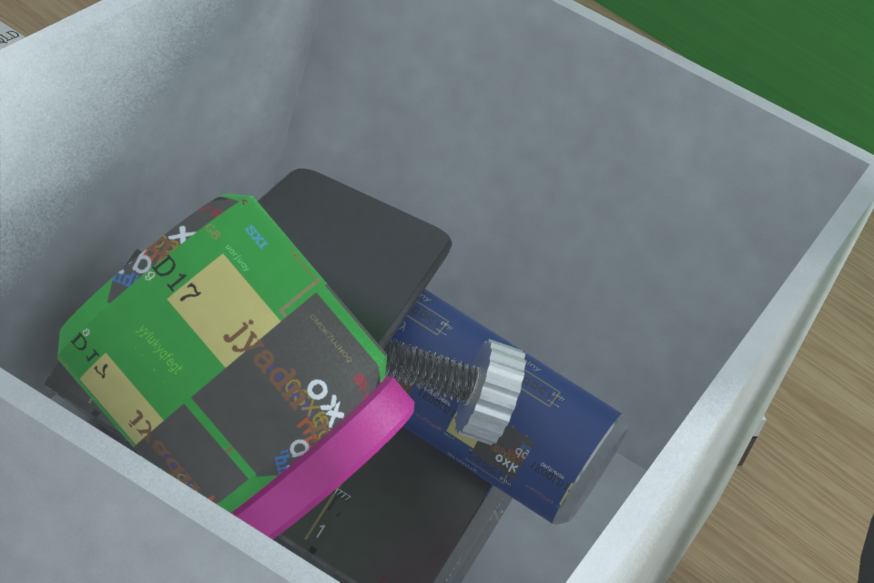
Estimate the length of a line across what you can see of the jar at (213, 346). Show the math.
Real size ≈ 9.4 cm
Edge pixels: (137, 257), (335, 488)
Size in pixels = √((335 − 137)² + (488 − 257)²) = 304 px
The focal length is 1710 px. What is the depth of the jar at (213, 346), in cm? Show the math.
Distance from the camera = focal length × real size ÷ size in pixels = 1710 × 9.4 ÷ 304 = 52.9 cm
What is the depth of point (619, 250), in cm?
85.0
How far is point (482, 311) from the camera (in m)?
0.907
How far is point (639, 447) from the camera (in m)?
0.897
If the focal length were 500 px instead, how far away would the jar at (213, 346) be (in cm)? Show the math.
Distance from the camera = focal length × real size ÷ size in pixels = 500 × 9.4 ÷ 304 = 15.5 cm
